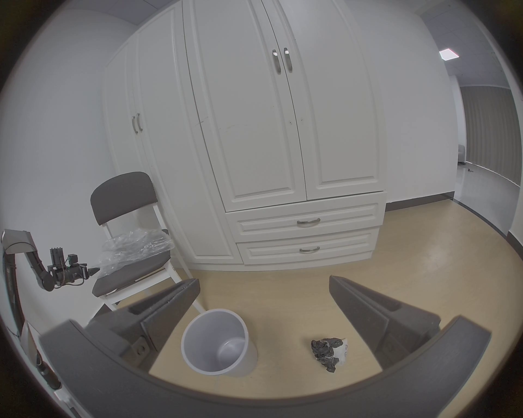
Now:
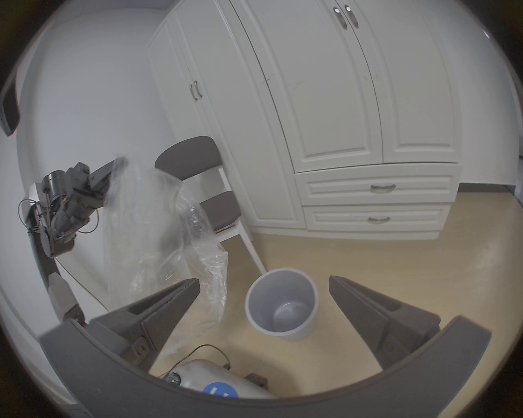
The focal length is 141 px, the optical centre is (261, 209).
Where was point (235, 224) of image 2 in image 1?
[165, 268]
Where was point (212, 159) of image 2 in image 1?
[146, 197]
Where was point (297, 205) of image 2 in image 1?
[231, 242]
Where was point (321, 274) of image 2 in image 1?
[259, 307]
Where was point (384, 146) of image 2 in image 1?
[307, 185]
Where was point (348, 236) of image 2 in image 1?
[284, 267]
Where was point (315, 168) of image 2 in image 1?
[244, 208]
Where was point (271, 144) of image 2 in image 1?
[203, 184]
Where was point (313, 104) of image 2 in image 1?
[240, 148]
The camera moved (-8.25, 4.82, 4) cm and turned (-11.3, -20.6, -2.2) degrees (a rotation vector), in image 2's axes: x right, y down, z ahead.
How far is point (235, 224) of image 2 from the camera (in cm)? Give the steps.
In image 1: (165, 268)
Lens distortion: too large to triangulate
Estimated depth ≈ 54.3 cm
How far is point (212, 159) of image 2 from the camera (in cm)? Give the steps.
In image 1: (146, 197)
Lens distortion: too large to triangulate
Estimated depth ≈ 74.5 cm
